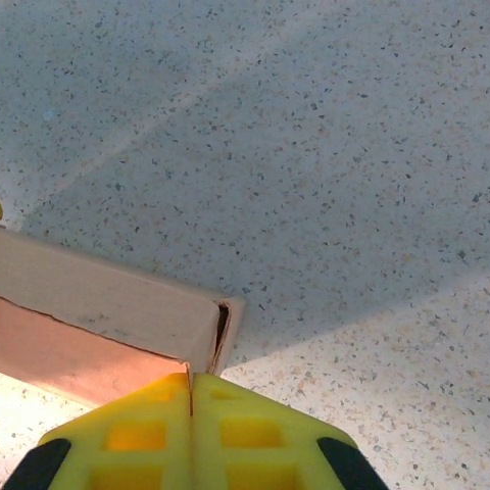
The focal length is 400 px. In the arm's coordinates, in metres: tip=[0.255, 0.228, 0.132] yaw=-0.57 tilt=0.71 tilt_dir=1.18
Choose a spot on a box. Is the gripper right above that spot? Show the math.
Box: pixel (86, 327)
Spot straight below the gripper: (227, 369)
Error right in the picture ≈ -0.026 m
Error up in the picture ≈ 0.017 m
Picture right, in the arm's axes = (cos(yaw), sin(yaw)) = (cos(-0.57), sin(-0.57)) = (0.842, -0.540)
Picture up, in the arm's axes = (-sin(yaw), cos(yaw)) = (0.540, 0.842)
Move = error right × picture right + error up × picture up = -0.026 × (0.842, -0.540) + 0.017 × (0.540, 0.842) = (-0.013, 0.028) m
Goal = tip + move = (0.255, 0.228) + (-0.013, 0.028) = (0.242, 0.256) m
Length of the move = √((-0.013)² + 0.028²) = 0.031 m
Lined up (within 0.02 m)? 0.031 ≥ 0.02, so no
